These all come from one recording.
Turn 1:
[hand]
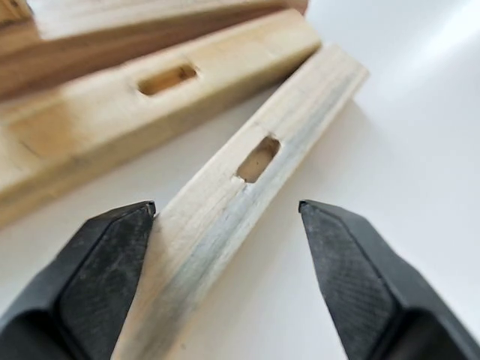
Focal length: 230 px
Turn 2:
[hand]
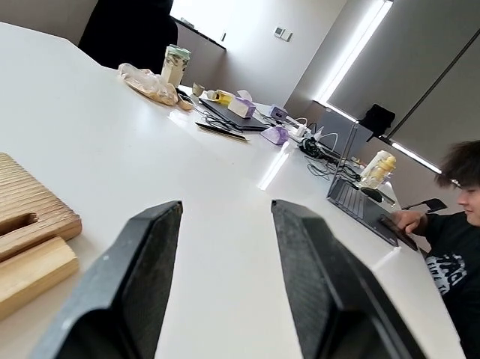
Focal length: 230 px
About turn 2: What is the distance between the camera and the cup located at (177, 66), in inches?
about 32.0 inches
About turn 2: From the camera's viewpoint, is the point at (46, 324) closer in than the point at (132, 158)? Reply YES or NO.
YES
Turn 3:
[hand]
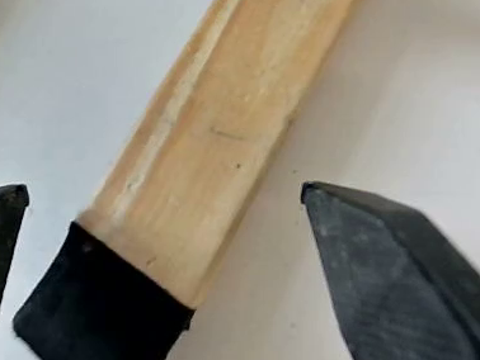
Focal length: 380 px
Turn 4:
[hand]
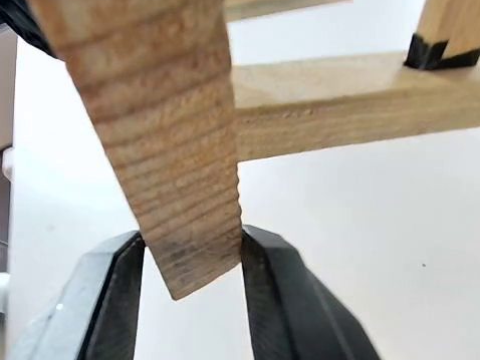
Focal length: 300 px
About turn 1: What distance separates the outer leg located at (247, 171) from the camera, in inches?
about 4.2 inches
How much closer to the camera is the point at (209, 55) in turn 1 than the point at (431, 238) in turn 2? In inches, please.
25.9 inches
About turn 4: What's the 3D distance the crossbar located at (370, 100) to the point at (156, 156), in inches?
about 2.5 inches
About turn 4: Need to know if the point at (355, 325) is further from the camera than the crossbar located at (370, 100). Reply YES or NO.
NO
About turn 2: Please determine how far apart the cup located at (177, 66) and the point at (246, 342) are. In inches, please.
about 34.0 inches
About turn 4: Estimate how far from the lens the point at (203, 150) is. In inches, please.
about 2.9 inches
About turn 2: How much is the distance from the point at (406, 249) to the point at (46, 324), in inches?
about 31.7 inches
